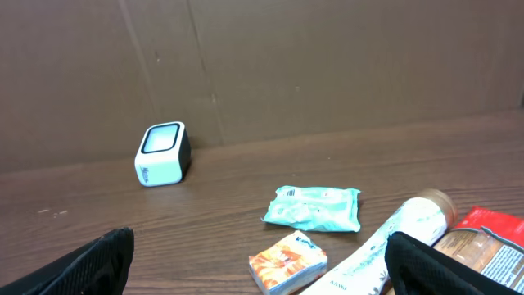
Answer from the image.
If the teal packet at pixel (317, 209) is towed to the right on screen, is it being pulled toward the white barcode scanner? No
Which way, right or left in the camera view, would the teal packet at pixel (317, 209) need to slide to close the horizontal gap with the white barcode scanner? Left
